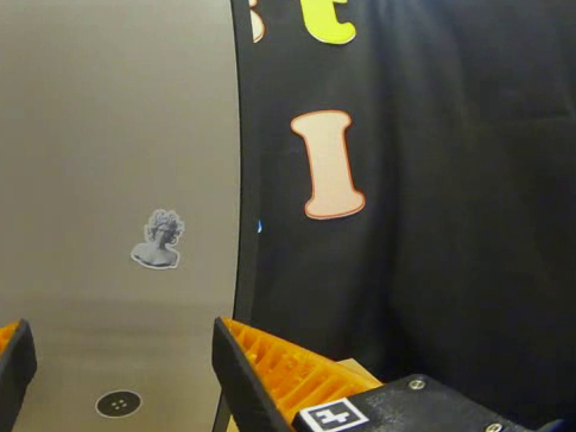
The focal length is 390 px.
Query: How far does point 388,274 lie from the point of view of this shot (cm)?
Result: ~106.9 cm.
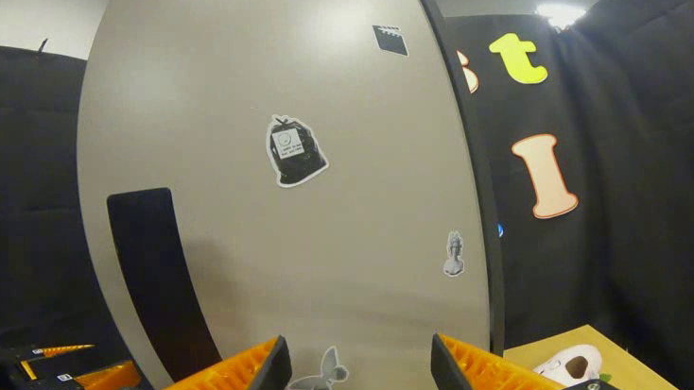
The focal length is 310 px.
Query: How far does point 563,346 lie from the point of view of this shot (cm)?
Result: ~54.4 cm.
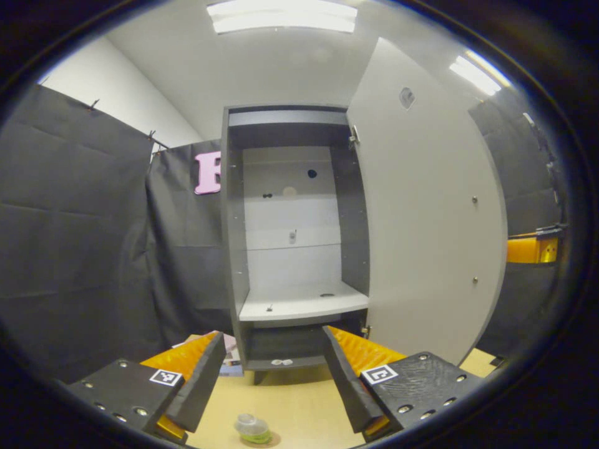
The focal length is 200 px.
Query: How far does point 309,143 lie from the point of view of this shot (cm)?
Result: ~71.2 cm.
